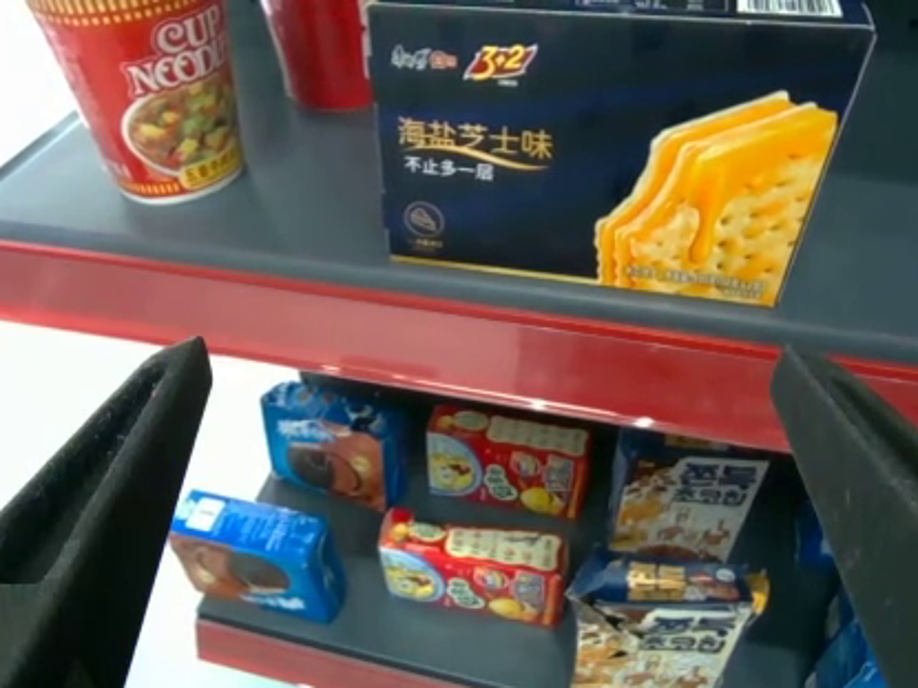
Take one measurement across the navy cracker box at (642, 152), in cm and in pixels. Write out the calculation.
Actual span ≈ 15.4 cm
Edges: (381, 152), (830, 152)
Span in pixels = 830 − 381 = 449 px
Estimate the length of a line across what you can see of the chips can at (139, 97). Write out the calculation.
Actual span ≈ 6.7 cm
Edges: (77, 104), (234, 87)
Span in pixels = √((234 − 77)² + (104 − 87)²) = 158 px
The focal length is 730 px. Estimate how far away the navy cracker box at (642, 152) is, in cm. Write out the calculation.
Distance = focal length × actual span / span in pixels = 730 × 15.4 / 449 = 25.0 cm
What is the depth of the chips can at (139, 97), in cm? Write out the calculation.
Distance = focal length × actual span / span in pixels = 730 × 6.7 / 158 = 31.0 cm
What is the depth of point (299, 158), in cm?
36.7
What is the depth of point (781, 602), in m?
0.604
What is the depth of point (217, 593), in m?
0.623
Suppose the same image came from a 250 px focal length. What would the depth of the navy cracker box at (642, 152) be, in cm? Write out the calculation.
Distance = focal length × actual span / span in pixels = 250 × 15.4 / 449 = 8.6 cm
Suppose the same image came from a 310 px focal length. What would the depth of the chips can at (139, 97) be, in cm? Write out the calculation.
Distance = focal length × actual span / span in pixels = 310 × 6.7 / 158 = 13.1 cm
